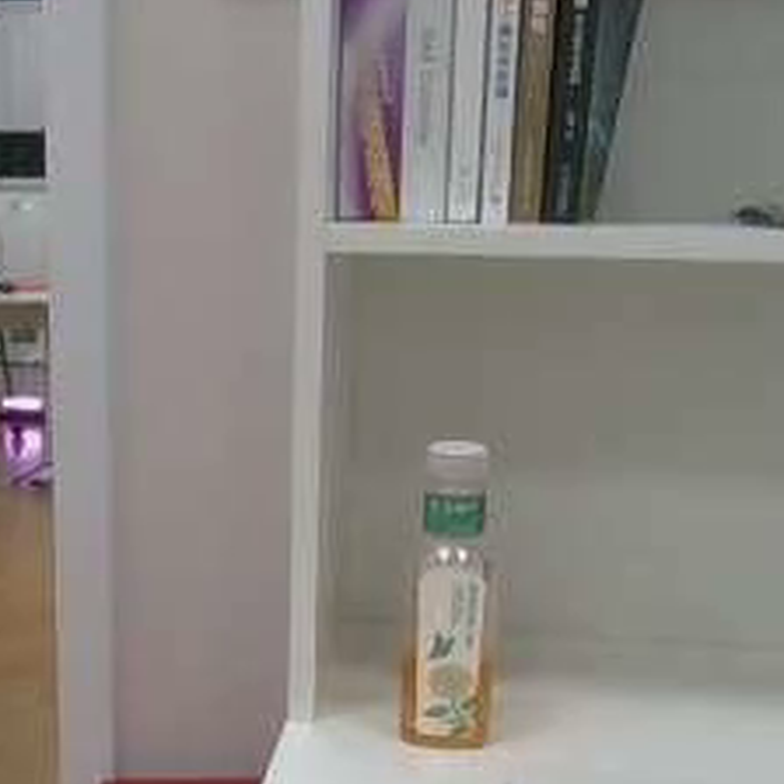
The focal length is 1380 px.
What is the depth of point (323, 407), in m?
0.931
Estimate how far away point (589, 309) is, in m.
1.094
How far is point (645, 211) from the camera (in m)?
1.067
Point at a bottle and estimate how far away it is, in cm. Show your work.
Position in the image: (449, 666)
Endpoints: (443, 748), (462, 444)
Size in the image = √((462 − 443)² + (748 − 444)²) = 305 px
Real size ≈ 20.5 cm
Depth = focal length × real size ÷ size in the image = 1380 × 20.5 ÷ 305 = 92.8 cm
